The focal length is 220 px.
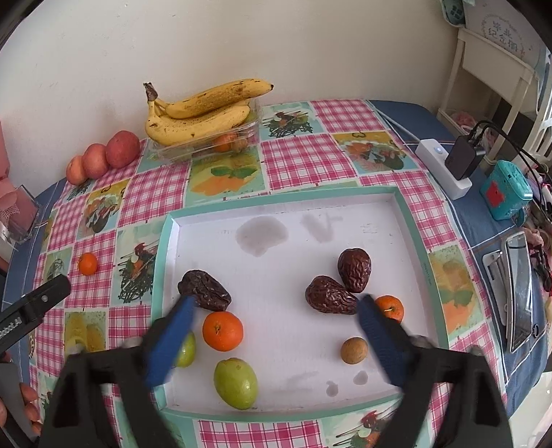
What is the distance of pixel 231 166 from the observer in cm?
31.6

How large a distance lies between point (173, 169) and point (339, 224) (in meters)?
0.274

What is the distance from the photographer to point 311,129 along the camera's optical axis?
360 mm

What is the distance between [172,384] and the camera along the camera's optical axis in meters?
0.165

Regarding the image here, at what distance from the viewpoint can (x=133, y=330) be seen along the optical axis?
200 millimetres

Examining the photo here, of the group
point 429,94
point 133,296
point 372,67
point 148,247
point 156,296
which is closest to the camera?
point 156,296

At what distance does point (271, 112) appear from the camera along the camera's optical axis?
399 mm

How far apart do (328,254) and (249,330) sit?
113 mm

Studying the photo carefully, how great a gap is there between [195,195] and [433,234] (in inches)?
12.69

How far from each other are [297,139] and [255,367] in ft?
1.074

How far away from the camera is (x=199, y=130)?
28.6cm

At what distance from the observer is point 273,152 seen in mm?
326

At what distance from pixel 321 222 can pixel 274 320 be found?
12.1 centimetres

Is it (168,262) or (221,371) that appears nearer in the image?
(221,371)

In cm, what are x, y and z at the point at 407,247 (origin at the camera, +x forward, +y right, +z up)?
(22.5, 15.2, -2.6)

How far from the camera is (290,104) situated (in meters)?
0.405

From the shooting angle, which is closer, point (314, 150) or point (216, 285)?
point (216, 285)

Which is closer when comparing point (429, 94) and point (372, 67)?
point (372, 67)

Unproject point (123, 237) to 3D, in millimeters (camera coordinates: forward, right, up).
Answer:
(268, -221, -17)

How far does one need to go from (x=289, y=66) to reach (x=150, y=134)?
284 mm

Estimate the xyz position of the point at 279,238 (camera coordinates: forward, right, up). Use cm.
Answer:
(24.6, 0.4, -1.6)

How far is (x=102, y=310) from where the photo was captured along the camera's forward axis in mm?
213

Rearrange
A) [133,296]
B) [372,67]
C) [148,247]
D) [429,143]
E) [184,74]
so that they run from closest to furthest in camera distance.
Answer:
[133,296] < [148,247] < [429,143] < [184,74] < [372,67]
